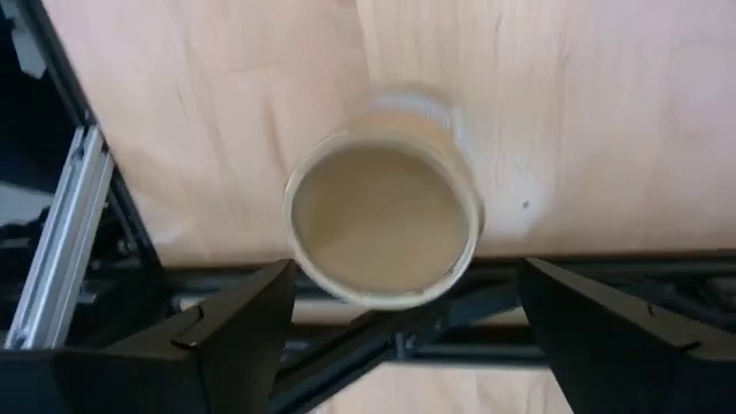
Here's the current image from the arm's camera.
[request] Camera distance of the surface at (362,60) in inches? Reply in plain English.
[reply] The camera is 7.5 inches from the surface at (362,60).
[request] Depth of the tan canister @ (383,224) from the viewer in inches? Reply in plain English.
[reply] It's 4.2 inches away.
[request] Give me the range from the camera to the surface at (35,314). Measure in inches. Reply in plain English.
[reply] Somewhere near 8.2 inches.
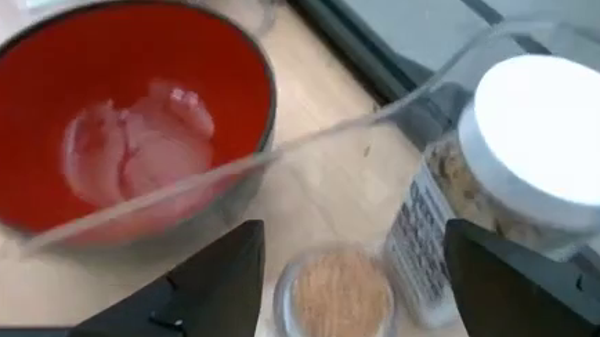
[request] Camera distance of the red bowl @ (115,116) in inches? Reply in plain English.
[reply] The camera is 7.8 inches from the red bowl @ (115,116).
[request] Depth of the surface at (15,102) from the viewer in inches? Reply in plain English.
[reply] It's 6.9 inches away.
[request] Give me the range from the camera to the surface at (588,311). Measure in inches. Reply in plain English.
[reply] Somewhere near 2.4 inches.
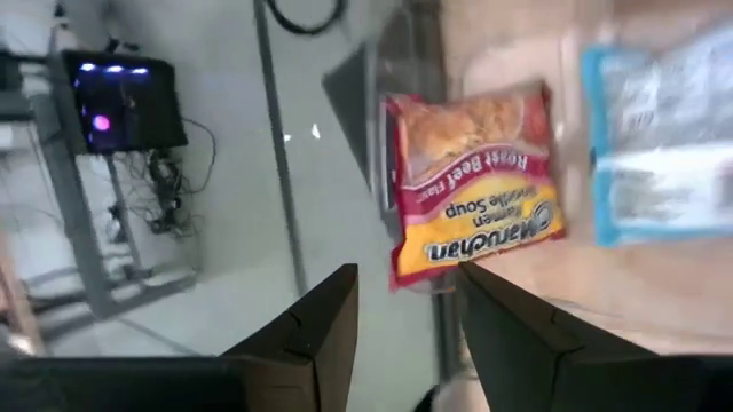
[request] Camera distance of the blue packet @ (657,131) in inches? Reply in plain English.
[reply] The camera is 7.2 inches from the blue packet @ (657,131).
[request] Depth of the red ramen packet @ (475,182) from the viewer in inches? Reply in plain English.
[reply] It's 8.3 inches away.
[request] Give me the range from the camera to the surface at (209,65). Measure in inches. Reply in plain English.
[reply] Somewhere near 69.8 inches.
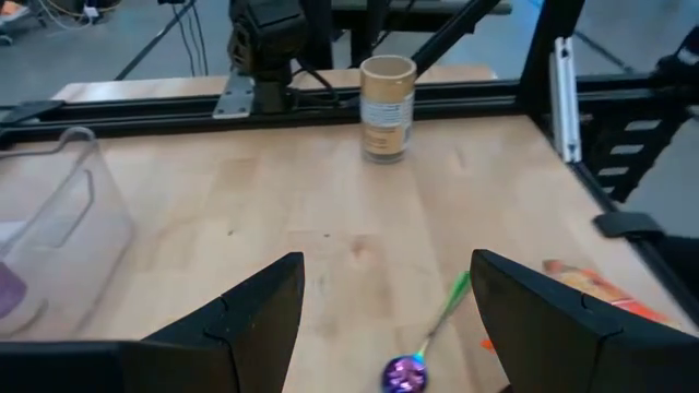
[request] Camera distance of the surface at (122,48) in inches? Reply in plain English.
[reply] The camera is 113.6 inches from the surface at (122,48).
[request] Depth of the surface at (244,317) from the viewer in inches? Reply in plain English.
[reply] It's 2.6 inches away.
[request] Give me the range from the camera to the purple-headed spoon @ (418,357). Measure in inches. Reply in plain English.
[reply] Somewhere near 10.3 inches.
